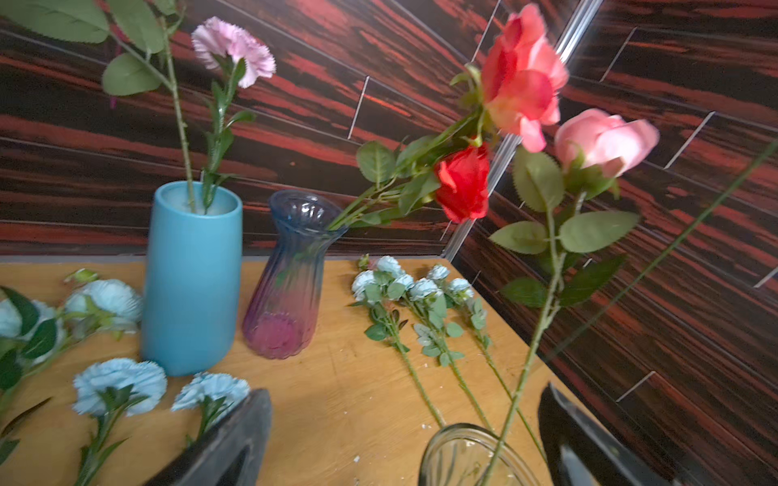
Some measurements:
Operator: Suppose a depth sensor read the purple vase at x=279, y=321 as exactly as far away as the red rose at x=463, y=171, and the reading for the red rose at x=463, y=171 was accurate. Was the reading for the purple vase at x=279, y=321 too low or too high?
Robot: Too low
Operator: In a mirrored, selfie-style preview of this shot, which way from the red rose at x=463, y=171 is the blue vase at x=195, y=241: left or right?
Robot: Right
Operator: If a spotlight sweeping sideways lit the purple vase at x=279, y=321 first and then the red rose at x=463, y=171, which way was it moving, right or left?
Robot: Right
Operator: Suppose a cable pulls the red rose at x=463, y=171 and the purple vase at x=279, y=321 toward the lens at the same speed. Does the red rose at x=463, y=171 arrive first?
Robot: Yes
